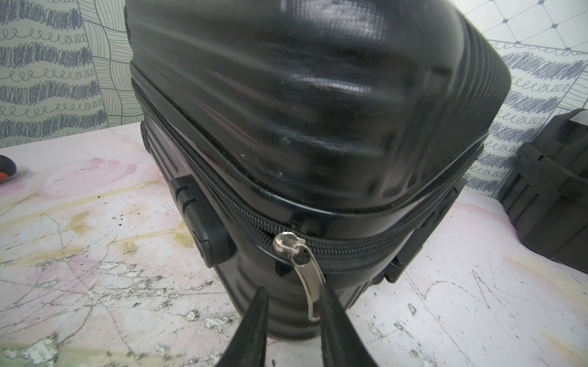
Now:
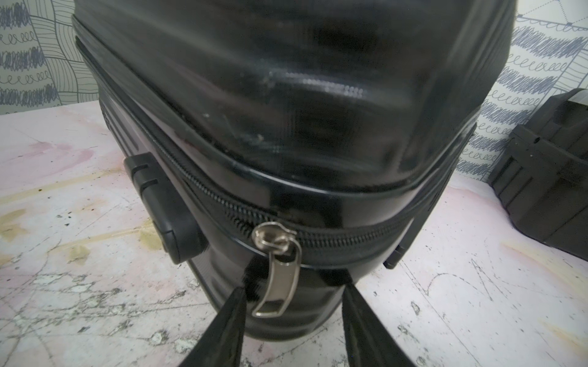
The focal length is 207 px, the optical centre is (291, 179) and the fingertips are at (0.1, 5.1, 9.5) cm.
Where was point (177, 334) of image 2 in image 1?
[206, 314]
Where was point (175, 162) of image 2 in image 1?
[216, 186]
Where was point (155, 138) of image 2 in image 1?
[200, 167]
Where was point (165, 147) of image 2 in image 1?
[208, 174]
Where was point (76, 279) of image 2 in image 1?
[129, 266]
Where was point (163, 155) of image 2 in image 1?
[204, 179]
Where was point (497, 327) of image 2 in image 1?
[492, 332]
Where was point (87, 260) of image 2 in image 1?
[136, 253]
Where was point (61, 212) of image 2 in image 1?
[115, 215]
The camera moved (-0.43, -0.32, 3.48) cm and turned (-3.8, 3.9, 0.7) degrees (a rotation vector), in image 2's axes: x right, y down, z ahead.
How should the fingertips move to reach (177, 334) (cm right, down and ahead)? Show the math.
Match in image 1: (206, 314)
Lens distortion: small
Without the rotation = (206, 314) rotated by (3.8, -3.9, -0.7) degrees = (194, 300)
Shift in y = 300 - 334 = -34 px
Pixels from centre = 300 - 179 = 121 px
Depth = (focal length * move down - pixels from centre * move ahead) / shift = (207 * (-0.32) - 121 * 3.48) / (-34) = (-66.24 - 421.08) / (-34) = -487.32 / (-34) = 14.3 cm
Right of the camera: about -7.9 cm
Down from the camera: about 10.0 cm
From the fingertips = (right, down, depth) - fingertips = (-7.9, 10.0, 14.3) - (0.1, 5.1, 9.5) = (-8.0, 4.9, 4.8) cm
If I closed now, would that point be between the fingertips? no
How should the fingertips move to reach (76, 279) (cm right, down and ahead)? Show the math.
Match in image 1: (129, 266)
Lens distortion: small
Without the rotation = (129, 266) rotated by (3.8, -3.9, -0.7) degrees = (111, 257)
Shift in x = 111 - 76 = 35 px
Pixels from centre = 111 - 291 = -180 px
Depth = (focal length * move right - pixels from centre * move ahead) / shift = (207 * (-0.43) - (-180) * 3.48) / 35 = (-89.01 - (-626.4)) / 35 = 537.39 / 35 = 15.4 cm
Right of the camera: about -16.1 cm
Down from the camera: about 6.9 cm
From the fingertips = (right, down, depth) - fingertips = (-16.1, 6.9, 15.4) - (0.1, 5.1, 9.5) = (-16.2, 1.8, 5.9) cm
If I closed now, would that point be between the fingertips? no
